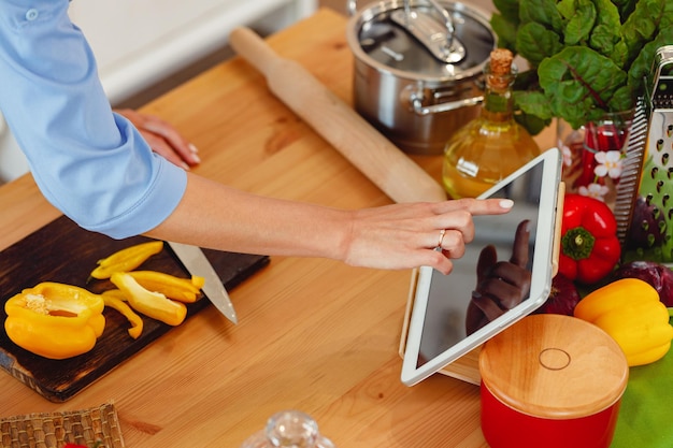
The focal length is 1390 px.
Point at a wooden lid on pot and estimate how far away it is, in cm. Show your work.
Position in the image: (554, 367)
Edges: (480, 361), (628, 374)
Span in the image = sqrt((628 - 480)^2 + (374 - 361)^2) = 149 px
Physical span ≈ 13.2 cm
Distance = focal length * physical span / span in the image = 1390 * 13.2 / 149 = 123.1 cm
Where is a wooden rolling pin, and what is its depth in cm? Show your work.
Position in the image: (339, 124)
Edges: (231, 33), (444, 199)
Span in the image = sqrt((444 - 231)^2 + (199 - 33)^2) = 270 px
Physical span ≈ 31.0 cm
Distance = focal length * physical span / span in the image = 1390 * 31.0 / 270 = 159.6 cm
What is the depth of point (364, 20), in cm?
161.2
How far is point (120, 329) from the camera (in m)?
1.36
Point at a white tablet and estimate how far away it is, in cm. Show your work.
Position in the image: (488, 273)
Edges: (409, 385), (559, 153)
Span in the image = sqrt((559 - 409)^2 + (385 - 153)^2) = 276 px
Physical span ≈ 25.7 cm
Distance = focal length * physical span / span in the image = 1390 * 25.7 / 276 = 129.4 cm
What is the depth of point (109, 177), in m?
1.21
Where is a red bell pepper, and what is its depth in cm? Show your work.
Position in the image: (588, 240)
Edges: (585, 196), (590, 284)
Span in the image = sqrt((590 - 585)^2 + (284 - 196)^2) = 88 px
Physical span ≈ 9.0 cm
Distance = focal length * physical span / span in the image = 1390 * 9.0 / 88 = 142.2 cm
